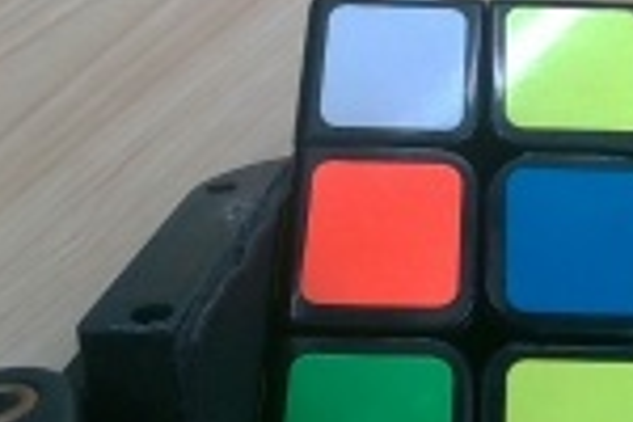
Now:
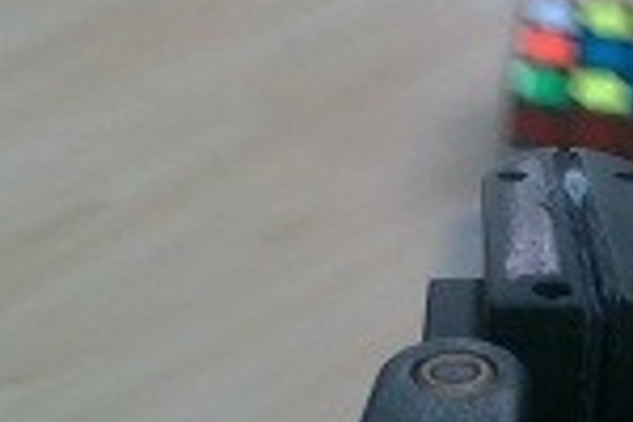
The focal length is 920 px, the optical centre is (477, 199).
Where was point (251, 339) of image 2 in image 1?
out of view
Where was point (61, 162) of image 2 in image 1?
out of view
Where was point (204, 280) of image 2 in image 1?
out of view
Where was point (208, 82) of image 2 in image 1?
out of view
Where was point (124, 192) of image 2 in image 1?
out of view
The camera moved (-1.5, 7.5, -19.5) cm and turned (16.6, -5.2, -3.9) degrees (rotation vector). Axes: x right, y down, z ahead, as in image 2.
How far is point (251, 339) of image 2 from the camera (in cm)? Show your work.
Match in image 1: out of view, so can't triangulate
Depth by eye ≈ 29.0 cm
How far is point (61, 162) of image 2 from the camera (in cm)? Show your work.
Match in image 1: out of view, so can't triangulate
Depth by eye ≈ 34.1 cm
